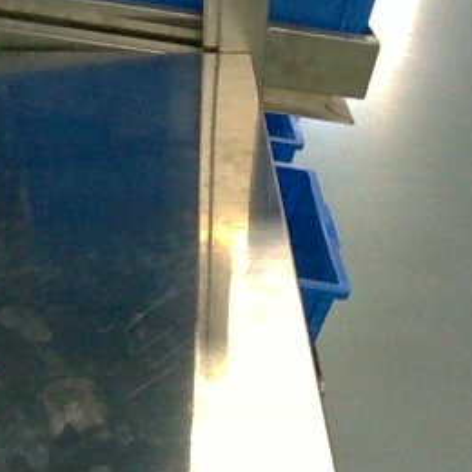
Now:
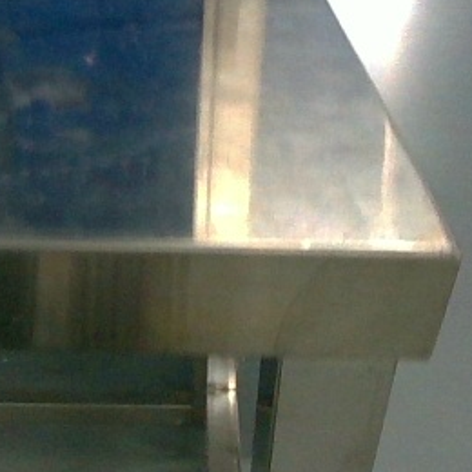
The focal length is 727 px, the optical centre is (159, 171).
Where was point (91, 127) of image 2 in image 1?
[110, 457]
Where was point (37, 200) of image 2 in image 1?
out of view
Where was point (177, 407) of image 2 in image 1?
out of view
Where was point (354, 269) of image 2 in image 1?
out of view
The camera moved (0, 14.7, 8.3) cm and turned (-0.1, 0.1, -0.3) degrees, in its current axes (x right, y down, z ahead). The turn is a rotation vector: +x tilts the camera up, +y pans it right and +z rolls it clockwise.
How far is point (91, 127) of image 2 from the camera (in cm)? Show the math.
Same point in image 1: (110, 457)
Lens distortion: small
With the camera's turn undone = (110, 457) rotated by (0.1, -0.1, 0.3) degrees = (107, 455)
Shift in y = 455 - 127 = 328 px
Pixels from centre = 455 - 171 = 284 px
Depth = (focal length * move down - pixels from centre * move ahead) / shift = (727 * 14.7 - 284 * 8.3) / 328 = (10686.9 - 2357.2) / 328 = 8329.7 / 328 = 25.4 cm
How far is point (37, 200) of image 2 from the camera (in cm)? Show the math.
Same point in image 1: out of view, so can't triangulate
Estimated depth ≈ 21.3 cm
